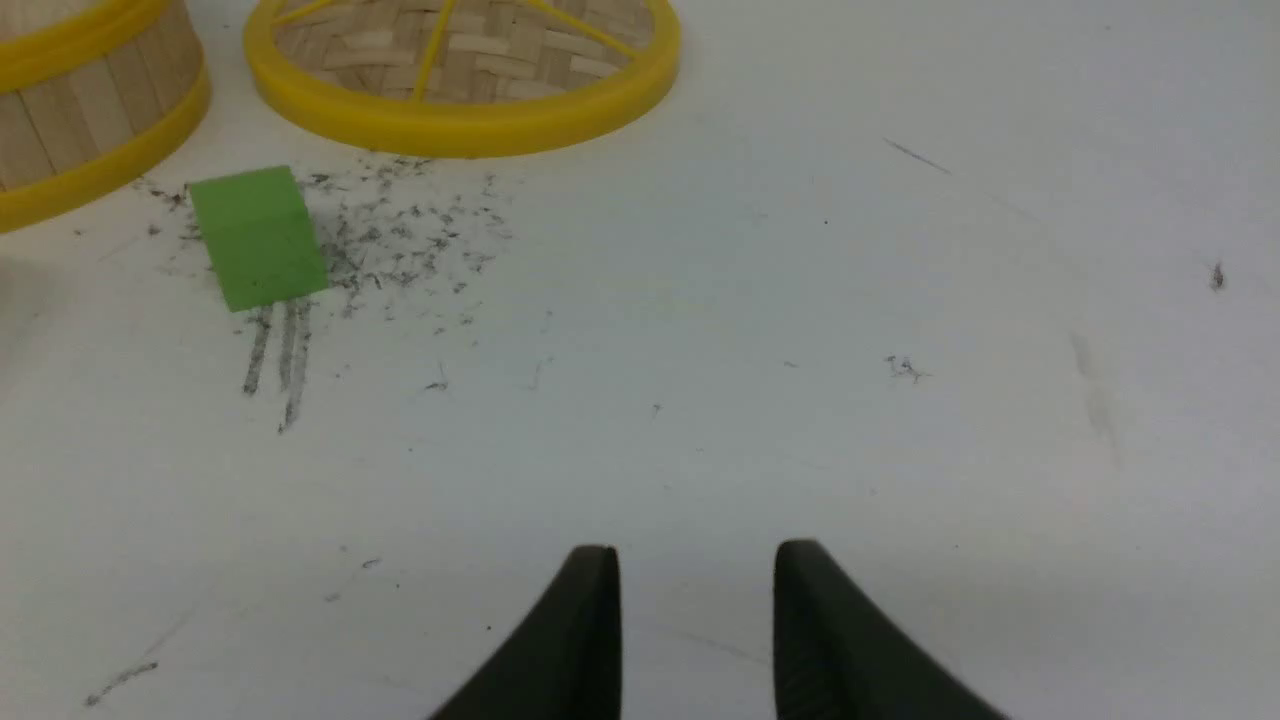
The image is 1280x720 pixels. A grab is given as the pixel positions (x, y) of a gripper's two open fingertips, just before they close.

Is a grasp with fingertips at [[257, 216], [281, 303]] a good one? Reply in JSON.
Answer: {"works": true}

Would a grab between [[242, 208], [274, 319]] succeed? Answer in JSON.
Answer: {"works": true}

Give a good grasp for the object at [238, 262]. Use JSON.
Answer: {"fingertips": [[183, 277], [345, 240]]}

